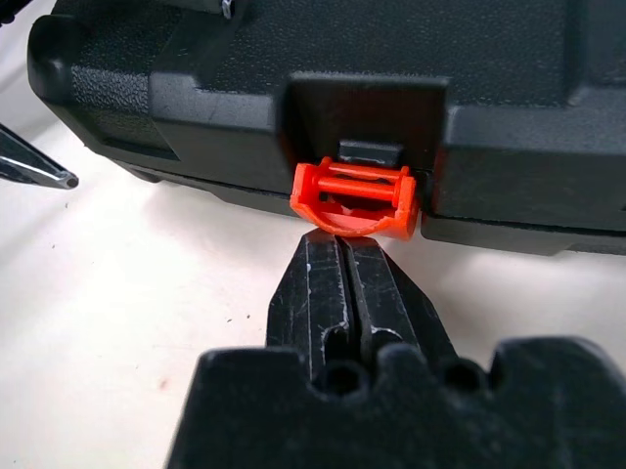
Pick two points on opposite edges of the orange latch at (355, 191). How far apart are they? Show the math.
Physical size ≈ 1.8 cm
Endpoints: (350, 237), (359, 165)
Size in the image = √((359 − 350)² + (237 − 165)²) = 73 px
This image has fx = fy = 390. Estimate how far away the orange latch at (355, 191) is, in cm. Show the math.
Depth = focal length × physical size ÷ size in the image = 390 × 1.8 ÷ 73 = 9.6 cm
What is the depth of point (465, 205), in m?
0.088
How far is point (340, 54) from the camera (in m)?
0.081
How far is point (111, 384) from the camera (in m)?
0.131
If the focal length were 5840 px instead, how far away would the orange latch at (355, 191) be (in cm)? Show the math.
Depth = focal length × physical size ÷ size in the image = 5840 × 1.8 ÷ 73 = 144.0 cm
